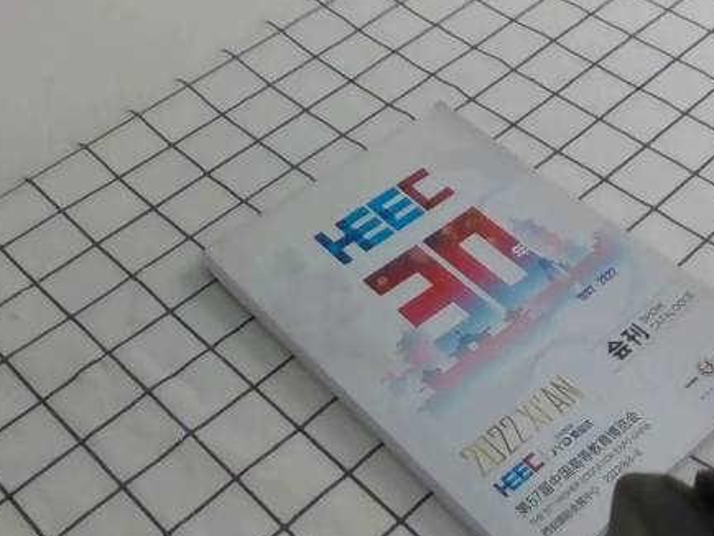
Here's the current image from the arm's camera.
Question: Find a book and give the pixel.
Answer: (486, 334)

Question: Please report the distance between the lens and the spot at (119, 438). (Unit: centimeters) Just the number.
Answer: 56.2

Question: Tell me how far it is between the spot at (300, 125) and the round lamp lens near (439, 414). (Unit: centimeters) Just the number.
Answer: round lamp lens not visible

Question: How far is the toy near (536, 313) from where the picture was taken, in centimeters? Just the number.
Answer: not in the image

